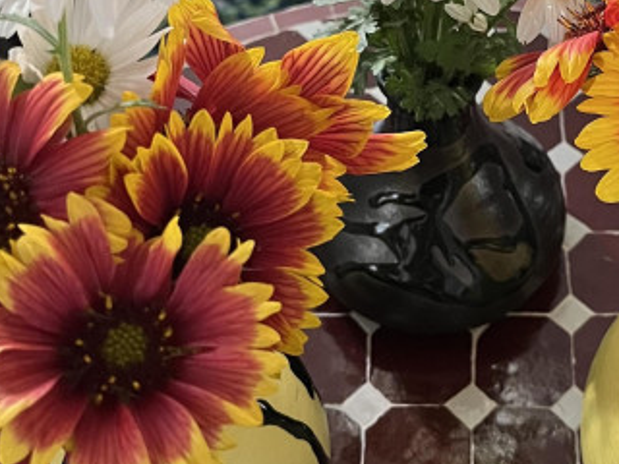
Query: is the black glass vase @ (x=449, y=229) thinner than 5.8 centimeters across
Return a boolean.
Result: false
